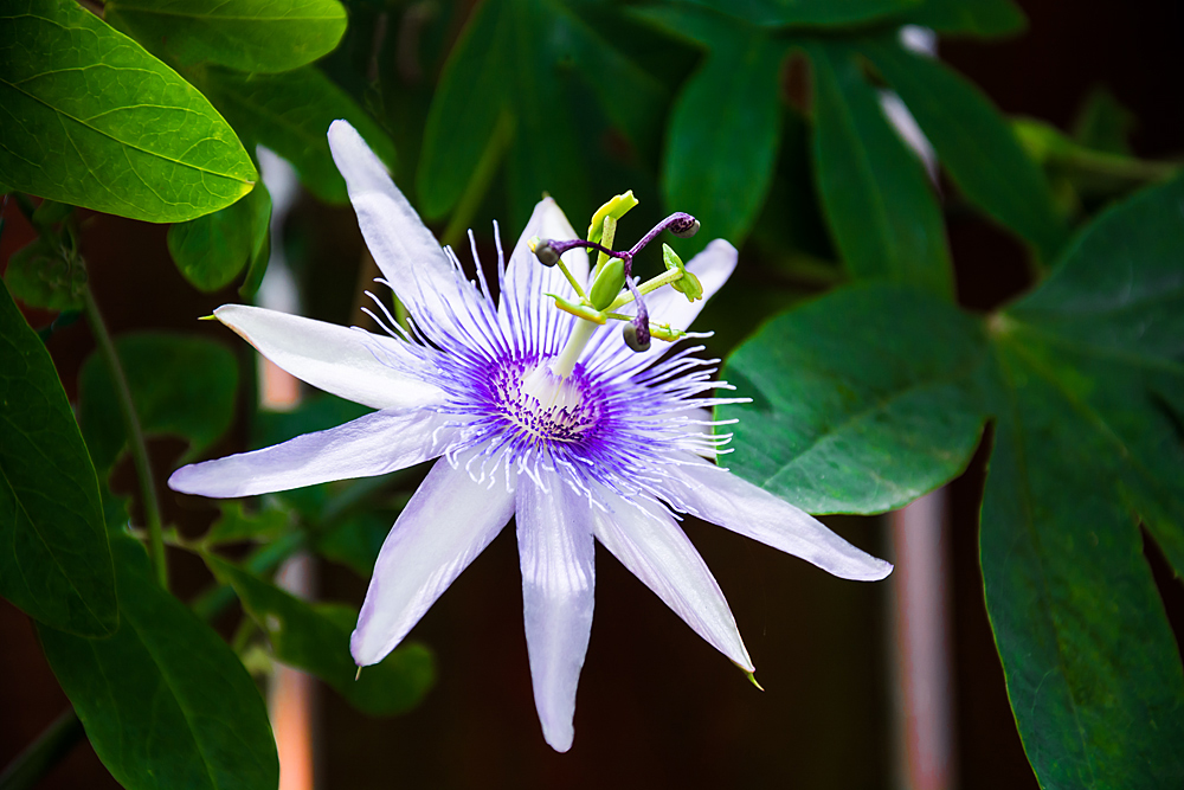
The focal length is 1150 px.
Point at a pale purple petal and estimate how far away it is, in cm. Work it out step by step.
Location: (320, 457)
Edges: (168, 486), (443, 431)
Size in pixels = √((443 − 168)² + (486 − 431)²) = 280 px
Physical size ≈ 3.3 cm
Distance = focal length × physical size ÷ size in pixels = 1150 × 3.3 ÷ 280 = 13.6 cm
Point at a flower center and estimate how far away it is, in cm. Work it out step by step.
Location: (545, 404)
Edges: (496, 381), (594, 426)
Size in pixels = √((594 − 496)² + (426 − 381)²) = 108 px
Physical size ≈ 1.5 cm
Distance = focal length × physical size ÷ size in pixels = 1150 × 1.5 ÷ 108 = 16.0 cm
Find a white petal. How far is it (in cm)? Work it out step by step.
Location: (555, 597)
Edges: (553, 474), (560, 751)
Size in pixels = √((560 − 553)² + (751 − 474)²) = 277 px
Physical size ≈ 3.3 cm
Distance = focal length × physical size ÷ size in pixels = 1150 × 3.3 ÷ 277 = 13.7 cm
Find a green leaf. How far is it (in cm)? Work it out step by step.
Location: (858, 400)
Edges: (733, 443), (984, 355)
Size in pixels = √((984 − 733)² + (443 − 355)²) = 266 px
Physical size ≈ 4.2 cm
Distance = focal length × physical size ÷ size in pixels = 1150 × 4.2 ÷ 266 = 18.2 cm
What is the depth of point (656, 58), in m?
0.239
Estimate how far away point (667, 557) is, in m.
0.142
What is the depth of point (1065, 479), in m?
0.197
